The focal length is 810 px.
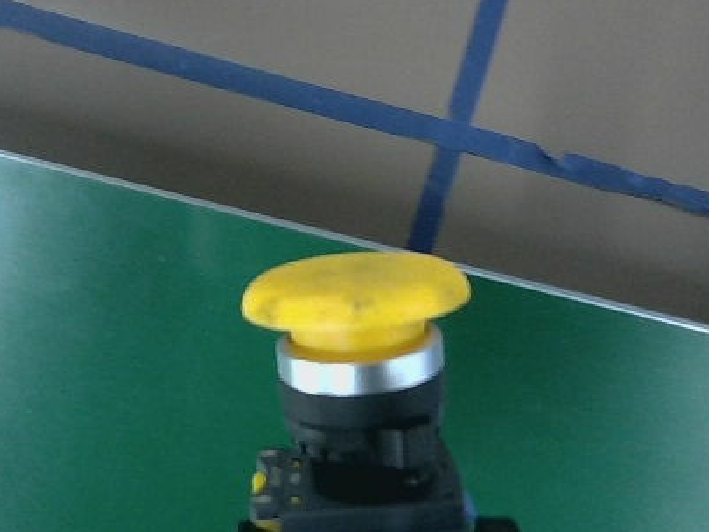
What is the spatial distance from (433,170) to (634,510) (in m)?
0.132

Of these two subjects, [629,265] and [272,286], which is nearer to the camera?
[272,286]

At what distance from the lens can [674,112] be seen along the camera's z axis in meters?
0.306

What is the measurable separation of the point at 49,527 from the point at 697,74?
0.269 m

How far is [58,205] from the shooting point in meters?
0.219

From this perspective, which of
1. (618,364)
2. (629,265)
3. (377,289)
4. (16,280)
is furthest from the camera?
(629,265)

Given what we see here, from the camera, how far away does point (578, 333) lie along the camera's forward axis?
0.239m

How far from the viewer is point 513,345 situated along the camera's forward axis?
0.781 ft

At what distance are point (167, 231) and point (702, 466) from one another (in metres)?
0.172

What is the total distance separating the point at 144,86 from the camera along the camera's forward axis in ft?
0.935

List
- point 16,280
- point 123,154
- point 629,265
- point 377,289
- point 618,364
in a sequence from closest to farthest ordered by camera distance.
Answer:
point 377,289
point 16,280
point 618,364
point 123,154
point 629,265

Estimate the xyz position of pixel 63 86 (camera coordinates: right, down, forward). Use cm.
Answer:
(-10.2, -6.3, 28.2)

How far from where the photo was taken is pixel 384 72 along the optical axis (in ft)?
0.963

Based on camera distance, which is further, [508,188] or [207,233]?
[508,188]

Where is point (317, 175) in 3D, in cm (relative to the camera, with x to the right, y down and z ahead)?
(-1.3, -3.3, 29.5)

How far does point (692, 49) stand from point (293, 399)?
0.232 m

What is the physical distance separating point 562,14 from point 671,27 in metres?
0.041

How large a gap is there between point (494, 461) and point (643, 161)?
134 millimetres

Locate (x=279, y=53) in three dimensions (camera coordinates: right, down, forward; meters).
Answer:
(-0.027, -0.076, 0.289)

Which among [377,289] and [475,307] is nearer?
[377,289]

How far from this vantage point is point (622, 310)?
0.786 feet

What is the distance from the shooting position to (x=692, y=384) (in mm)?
244

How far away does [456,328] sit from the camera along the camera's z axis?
23.6cm
